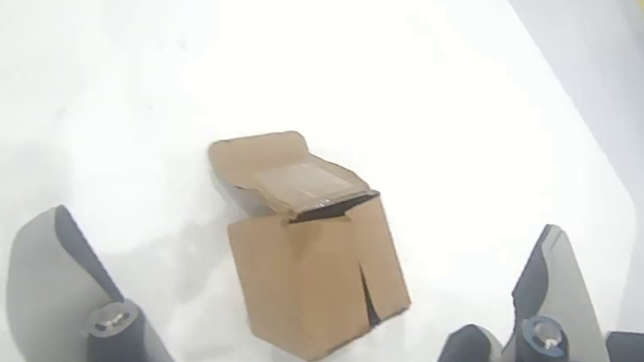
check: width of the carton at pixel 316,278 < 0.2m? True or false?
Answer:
True
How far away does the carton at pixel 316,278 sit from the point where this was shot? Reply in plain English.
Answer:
The camera is separated from the carton at pixel 316,278 by 22.1cm.
